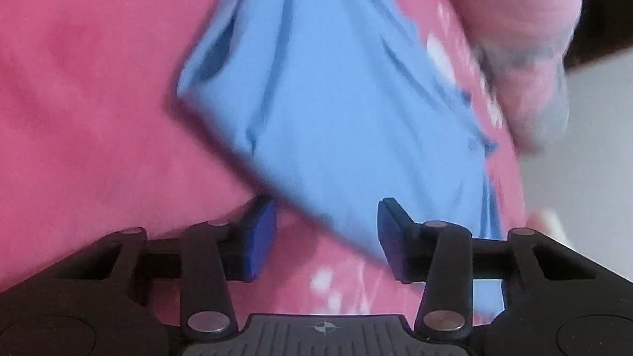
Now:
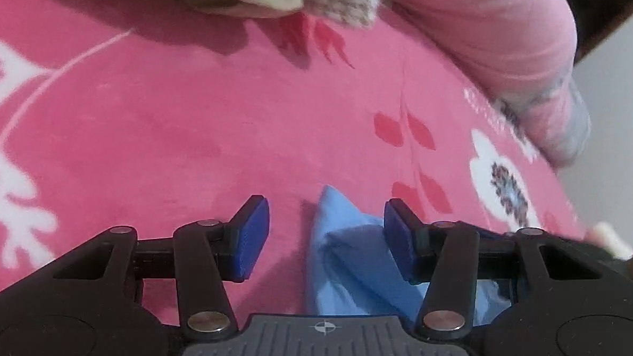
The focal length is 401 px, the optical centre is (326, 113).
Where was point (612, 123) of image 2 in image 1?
[589, 140]
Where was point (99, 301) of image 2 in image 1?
on the gripper
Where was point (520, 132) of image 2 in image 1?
[491, 90]
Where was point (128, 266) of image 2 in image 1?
on the gripper
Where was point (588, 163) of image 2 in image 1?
[552, 170]
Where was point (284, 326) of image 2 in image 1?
on the gripper
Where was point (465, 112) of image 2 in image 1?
[429, 16]
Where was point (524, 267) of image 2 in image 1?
on the gripper
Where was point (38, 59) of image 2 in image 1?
out of view
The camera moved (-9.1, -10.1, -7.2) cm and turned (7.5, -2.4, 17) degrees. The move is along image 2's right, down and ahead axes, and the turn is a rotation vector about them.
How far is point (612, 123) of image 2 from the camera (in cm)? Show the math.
Match in image 1: (589, 140)
Lens distortion: too large to triangulate
Estimated depth ~ 162.5 cm
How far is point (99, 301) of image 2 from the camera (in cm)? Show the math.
Match in image 1: it moves with the camera, so can't triangulate
Estimated depth ~ 6.0 cm
